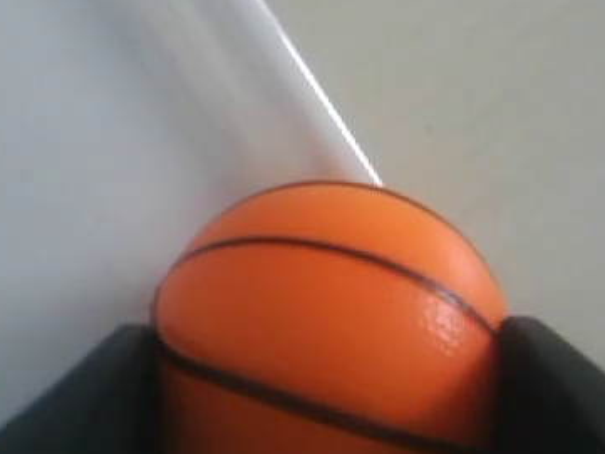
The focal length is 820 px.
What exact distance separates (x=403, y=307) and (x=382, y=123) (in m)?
0.064

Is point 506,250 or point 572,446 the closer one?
point 572,446

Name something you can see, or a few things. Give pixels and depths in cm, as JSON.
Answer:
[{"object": "orange ball", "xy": [324, 379], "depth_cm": 10.4}]

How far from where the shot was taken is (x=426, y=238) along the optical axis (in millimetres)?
115

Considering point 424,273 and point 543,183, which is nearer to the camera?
point 424,273

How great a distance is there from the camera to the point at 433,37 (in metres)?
0.163

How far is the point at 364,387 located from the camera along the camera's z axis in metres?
0.104

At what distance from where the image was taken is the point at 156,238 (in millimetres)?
155

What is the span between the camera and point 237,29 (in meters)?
0.154

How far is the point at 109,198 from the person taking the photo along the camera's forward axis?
152mm

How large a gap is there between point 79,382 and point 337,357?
0.031 m

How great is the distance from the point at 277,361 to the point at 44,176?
0.221 feet

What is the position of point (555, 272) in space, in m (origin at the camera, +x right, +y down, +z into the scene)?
(0.054, 0.010, 0.174)

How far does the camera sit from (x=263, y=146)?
6.19 inches

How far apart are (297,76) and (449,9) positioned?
0.113ft

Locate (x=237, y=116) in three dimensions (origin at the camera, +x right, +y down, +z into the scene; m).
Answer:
(-0.012, -0.021, 0.156)

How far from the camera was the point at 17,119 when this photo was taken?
0.148m
